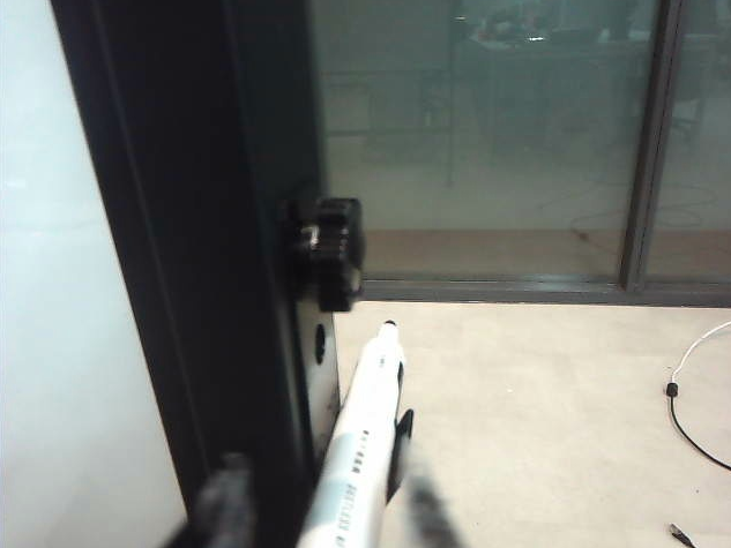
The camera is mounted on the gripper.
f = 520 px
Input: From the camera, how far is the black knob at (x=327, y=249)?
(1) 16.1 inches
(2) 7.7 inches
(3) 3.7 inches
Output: (3) 3.7 inches
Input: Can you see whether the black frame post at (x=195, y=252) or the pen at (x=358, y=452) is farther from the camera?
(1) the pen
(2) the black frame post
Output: (1) the pen
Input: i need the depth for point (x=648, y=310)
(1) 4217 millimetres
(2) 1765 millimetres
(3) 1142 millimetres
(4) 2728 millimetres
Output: (2) 1765 millimetres
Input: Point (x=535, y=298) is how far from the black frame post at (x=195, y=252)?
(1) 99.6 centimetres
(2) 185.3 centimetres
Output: (2) 185.3 centimetres
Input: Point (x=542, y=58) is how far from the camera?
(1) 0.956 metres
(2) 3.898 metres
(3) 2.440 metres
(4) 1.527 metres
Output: (4) 1.527 metres
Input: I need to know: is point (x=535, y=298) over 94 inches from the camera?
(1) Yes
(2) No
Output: (2) No
